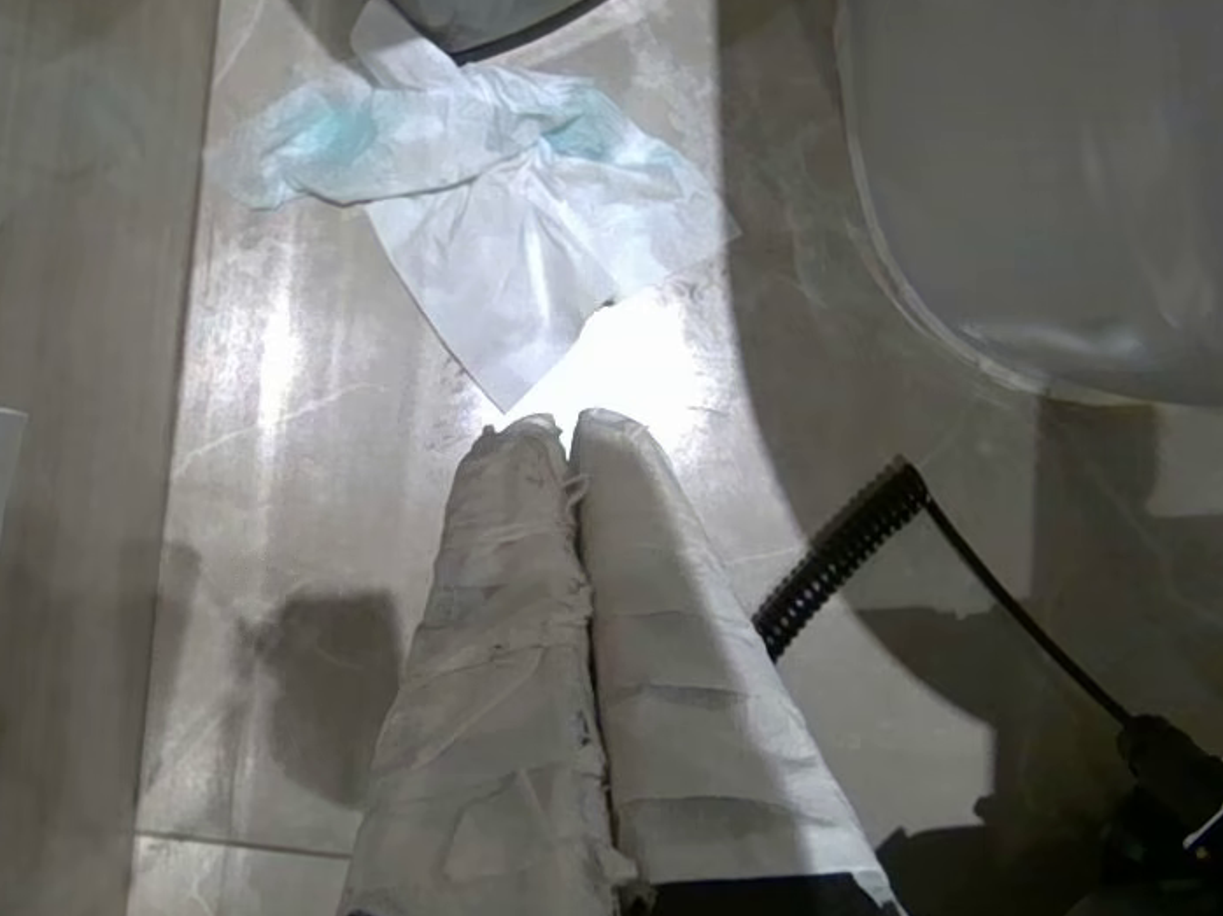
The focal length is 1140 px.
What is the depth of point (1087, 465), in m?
0.612
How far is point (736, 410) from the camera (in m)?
0.613
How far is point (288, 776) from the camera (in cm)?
60.5
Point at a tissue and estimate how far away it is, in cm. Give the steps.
Location: (544, 211)
Endpoints: (403, 281), (565, 77)
Size in the image = sqrt((565 - 403)^2 + (281 - 77)^2) = 260 px
Real size: about 13.9 cm
Depth = focal length * real size / size in the image = 1140 * 13.9 / 260 = 60.9 cm
